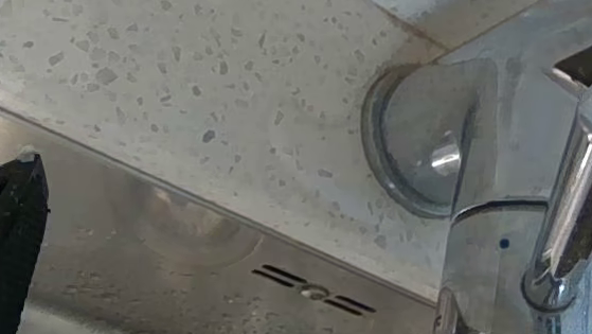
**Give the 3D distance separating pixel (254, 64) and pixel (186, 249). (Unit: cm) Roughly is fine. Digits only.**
7

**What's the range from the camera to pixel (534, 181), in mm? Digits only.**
160

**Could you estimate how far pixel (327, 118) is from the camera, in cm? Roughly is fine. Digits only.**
23

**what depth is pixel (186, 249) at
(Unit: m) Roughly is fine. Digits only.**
0.24

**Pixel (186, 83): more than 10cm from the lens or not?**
yes

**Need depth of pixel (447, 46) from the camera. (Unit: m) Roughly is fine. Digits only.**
0.26

